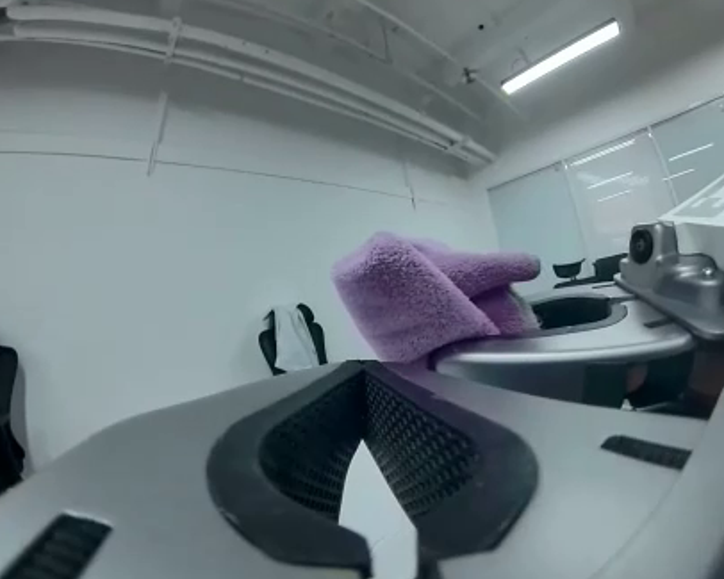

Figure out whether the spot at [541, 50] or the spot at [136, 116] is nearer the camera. The spot at [136, 116]
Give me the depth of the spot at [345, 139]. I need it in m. Approximately 2.3 m
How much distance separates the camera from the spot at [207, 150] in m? Approximately 1.6 m
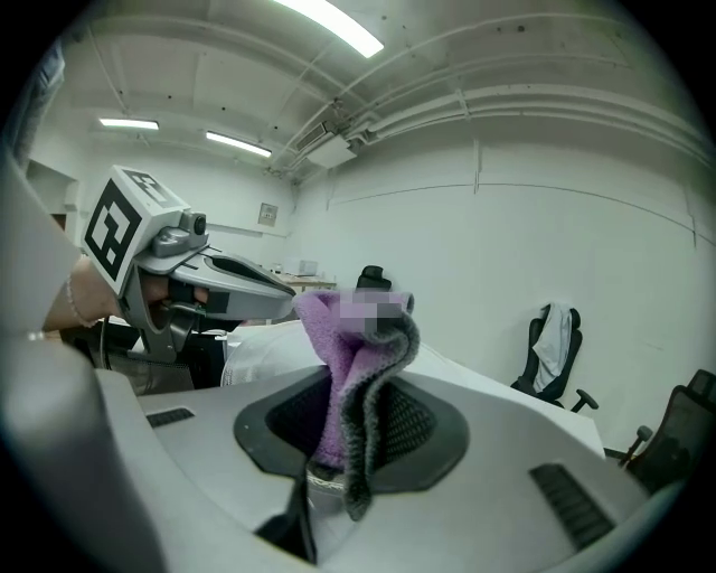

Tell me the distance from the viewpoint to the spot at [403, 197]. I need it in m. Approximately 2.0 m
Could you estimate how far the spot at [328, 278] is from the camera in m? Approximately 3.1 m
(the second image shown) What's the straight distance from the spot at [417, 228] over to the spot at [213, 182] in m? Approximately 4.6 m
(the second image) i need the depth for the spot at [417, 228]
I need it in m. Approximately 1.9 m
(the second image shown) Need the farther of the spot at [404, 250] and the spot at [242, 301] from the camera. The spot at [404, 250]
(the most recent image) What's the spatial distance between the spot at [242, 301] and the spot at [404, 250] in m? Approximately 2.0 m
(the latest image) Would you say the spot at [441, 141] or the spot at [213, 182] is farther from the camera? The spot at [213, 182]
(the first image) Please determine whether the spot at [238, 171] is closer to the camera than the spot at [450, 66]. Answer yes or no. Yes
